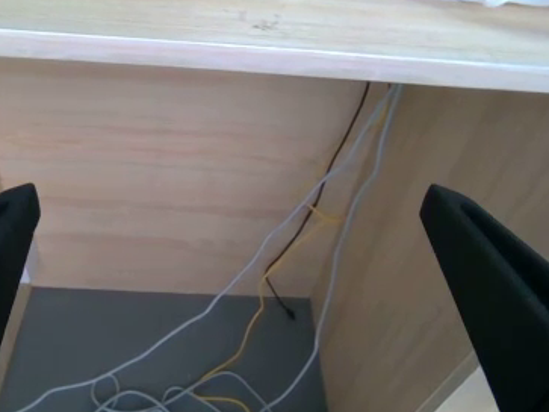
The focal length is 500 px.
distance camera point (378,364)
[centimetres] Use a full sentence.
The distance from the camera to point (378,364) is 92.0 cm.
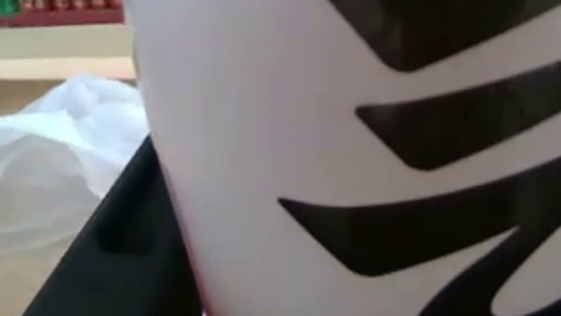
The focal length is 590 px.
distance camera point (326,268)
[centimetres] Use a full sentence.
The distance from the camera to point (326,268) is 6.7 cm.
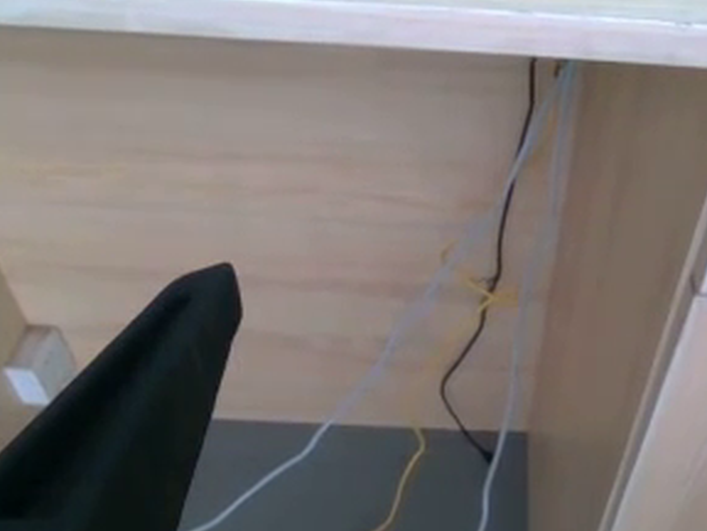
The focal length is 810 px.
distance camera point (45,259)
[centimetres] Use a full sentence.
The distance from the camera to point (45,259) is 116.5 cm.
